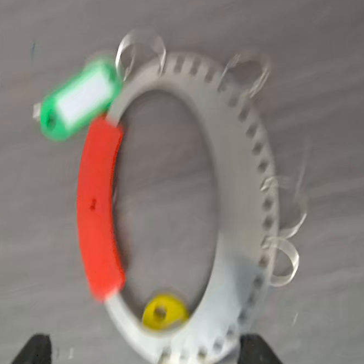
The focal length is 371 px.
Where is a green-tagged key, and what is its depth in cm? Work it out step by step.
Position in the image: (80, 102)
Endpoints: (42, 131), (117, 70)
Size in pixels = sqrt((117 - 42)^2 + (131 - 70)^2) = 97 px
True size ≈ 5.0 cm
Distance = focal length * true size / size in pixels = 371 * 5.0 / 97 = 19.1 cm
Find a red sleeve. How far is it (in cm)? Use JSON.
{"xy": [100, 208], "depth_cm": 18.0}
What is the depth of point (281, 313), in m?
0.166
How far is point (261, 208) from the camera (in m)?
0.173
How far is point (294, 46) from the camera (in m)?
0.180
